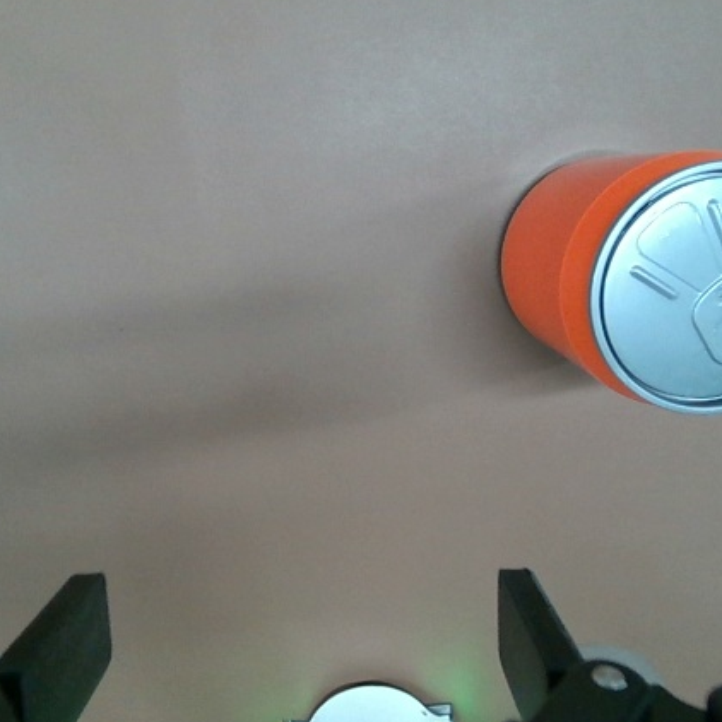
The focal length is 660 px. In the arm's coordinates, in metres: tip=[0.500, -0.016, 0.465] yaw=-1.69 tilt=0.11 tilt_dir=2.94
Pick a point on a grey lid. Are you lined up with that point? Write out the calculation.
Grey lid: at (717, 284)
Spot straight below the gripper: (335, 293)
Error right in the picture ≈ 0.250 m
Error up in the picture ≈ 0.033 m
Picture right, in the arm's axes = (cos(yaw), sin(yaw)) = (cos(-1.69), sin(-1.69)) = (-0.119, -0.993)
Picture up, in the arm's axes = (-sin(yaw), cos(yaw)) = (0.993, -0.119)
Move = error right × picture right + error up × picture up = 0.250 × (-0.119, -0.993) + 0.033 × (0.993, -0.119) = (0.003, -0.252) m
Target = tip + move = (0.500, -0.016) + (0.003, -0.252) = (0.503, -0.268) m
Length of the move = √(0.003² + (-0.252)²) = 0.252 m
Lined up (within 0.02 m)? 0.252 ≥ 0.02, so no
